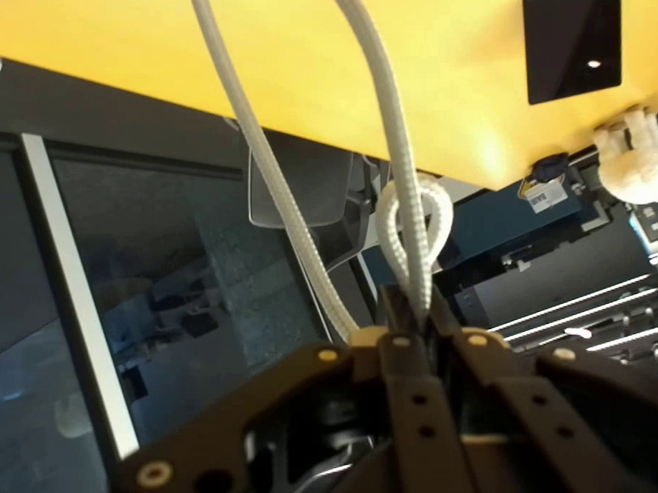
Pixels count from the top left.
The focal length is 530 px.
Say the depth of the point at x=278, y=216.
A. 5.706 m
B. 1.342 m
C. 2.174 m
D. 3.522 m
B. 1.342 m
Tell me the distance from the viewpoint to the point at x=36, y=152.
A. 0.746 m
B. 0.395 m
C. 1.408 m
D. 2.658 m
D. 2.658 m
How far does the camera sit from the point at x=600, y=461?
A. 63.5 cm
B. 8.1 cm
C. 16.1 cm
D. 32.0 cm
B. 8.1 cm
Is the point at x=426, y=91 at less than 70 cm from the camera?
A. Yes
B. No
B. No
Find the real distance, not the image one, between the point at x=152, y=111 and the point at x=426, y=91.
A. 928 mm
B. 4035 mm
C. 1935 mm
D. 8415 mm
C. 1935 mm
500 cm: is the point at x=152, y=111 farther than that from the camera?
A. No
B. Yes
A. No
